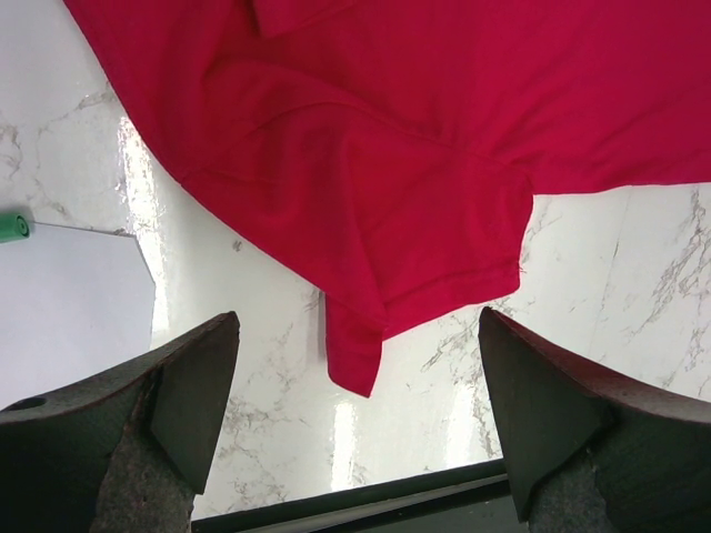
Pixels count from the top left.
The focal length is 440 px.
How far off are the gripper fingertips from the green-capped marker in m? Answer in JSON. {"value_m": 0.151}
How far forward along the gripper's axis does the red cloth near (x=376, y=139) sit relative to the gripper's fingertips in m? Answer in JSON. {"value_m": 0.111}
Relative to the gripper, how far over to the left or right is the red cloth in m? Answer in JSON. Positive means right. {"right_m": 0.009}
